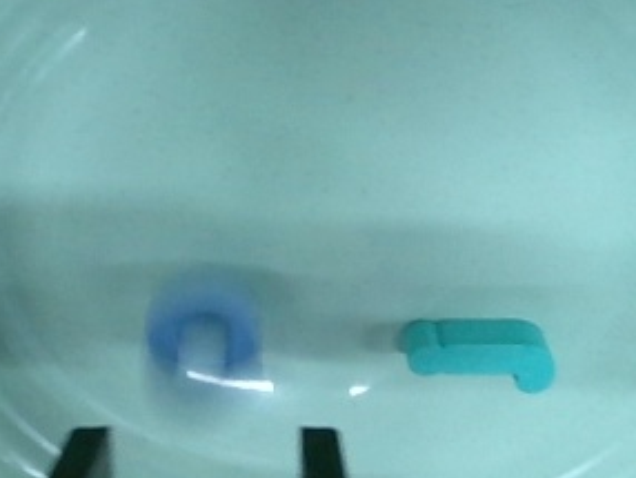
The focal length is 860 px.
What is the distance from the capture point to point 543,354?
0.194 metres

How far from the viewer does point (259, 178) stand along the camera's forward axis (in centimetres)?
17.1

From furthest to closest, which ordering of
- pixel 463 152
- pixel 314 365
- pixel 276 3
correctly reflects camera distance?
pixel 314 365 → pixel 463 152 → pixel 276 3

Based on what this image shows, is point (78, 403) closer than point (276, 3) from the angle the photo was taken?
No

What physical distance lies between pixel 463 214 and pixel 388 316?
3.1cm

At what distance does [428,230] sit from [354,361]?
3.9 centimetres

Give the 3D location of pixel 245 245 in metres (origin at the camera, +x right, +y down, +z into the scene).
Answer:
(-0.015, 0.001, 0.181)

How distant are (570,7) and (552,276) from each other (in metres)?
0.061

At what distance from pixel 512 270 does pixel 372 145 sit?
0.141 feet

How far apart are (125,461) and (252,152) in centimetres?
9.5

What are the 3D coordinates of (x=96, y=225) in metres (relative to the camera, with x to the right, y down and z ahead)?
(-0.046, -0.003, 0.176)

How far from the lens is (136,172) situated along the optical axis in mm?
169

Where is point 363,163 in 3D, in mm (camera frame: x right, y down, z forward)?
(9, -15, 169)

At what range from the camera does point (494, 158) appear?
169 mm

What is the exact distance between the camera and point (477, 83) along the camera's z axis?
15.8 cm

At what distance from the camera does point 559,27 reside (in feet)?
0.494

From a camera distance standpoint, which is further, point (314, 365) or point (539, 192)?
point (314, 365)

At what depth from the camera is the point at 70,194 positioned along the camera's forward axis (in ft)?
0.562

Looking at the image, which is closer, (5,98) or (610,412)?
(5,98)

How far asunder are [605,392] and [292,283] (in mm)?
76

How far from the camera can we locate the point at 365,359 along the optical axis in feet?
0.657

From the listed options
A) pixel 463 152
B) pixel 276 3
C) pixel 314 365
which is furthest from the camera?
pixel 314 365

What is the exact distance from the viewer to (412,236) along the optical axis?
180mm
